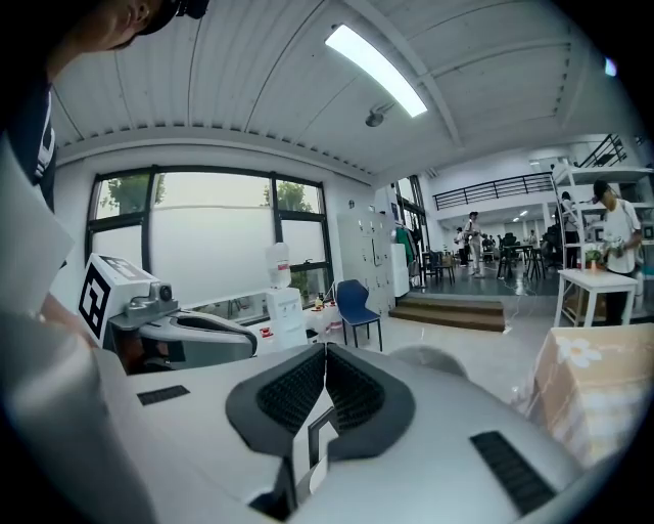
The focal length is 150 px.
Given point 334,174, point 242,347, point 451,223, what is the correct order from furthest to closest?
point 451,223 → point 334,174 → point 242,347

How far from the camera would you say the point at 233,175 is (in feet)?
5.921

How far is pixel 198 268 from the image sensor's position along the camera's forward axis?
62.39 inches

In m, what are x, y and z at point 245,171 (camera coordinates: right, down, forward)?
(-1.165, -1.378, 1.873)

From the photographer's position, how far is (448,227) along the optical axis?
13.684 ft

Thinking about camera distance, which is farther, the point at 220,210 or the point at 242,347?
the point at 220,210

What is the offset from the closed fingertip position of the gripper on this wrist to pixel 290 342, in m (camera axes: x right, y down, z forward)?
(-0.379, 0.758, 1.439)

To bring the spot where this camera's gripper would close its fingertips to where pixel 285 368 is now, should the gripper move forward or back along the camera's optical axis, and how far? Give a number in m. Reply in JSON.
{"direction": "back", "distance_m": 0.038}

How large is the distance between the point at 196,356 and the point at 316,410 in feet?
4.216

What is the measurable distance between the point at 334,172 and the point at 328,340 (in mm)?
2740

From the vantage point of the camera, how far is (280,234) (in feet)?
7.074

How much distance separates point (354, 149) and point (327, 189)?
807 millimetres

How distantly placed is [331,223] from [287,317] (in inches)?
66.58

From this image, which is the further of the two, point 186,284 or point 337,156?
point 337,156

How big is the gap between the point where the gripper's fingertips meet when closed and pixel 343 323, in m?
1.894

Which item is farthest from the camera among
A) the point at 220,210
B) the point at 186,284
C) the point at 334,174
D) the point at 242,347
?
the point at 334,174

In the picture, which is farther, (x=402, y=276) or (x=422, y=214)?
(x=422, y=214)

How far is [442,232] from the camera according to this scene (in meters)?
4.324

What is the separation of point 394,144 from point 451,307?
273.3 cm

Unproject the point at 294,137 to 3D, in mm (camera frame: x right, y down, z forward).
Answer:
(-436, -1777, 1738)

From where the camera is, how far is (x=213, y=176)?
1637 mm

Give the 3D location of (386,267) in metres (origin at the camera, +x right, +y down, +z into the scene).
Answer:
(1.012, 0.012, 2.498)

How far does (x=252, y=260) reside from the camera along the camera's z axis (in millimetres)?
1991

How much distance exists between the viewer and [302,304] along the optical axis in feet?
7.930

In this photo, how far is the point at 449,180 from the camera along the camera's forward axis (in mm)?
3634

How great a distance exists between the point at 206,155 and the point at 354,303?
8.530ft

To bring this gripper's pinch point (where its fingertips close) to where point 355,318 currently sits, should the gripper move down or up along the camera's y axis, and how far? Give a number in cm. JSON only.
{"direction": "down", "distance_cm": 52.3}
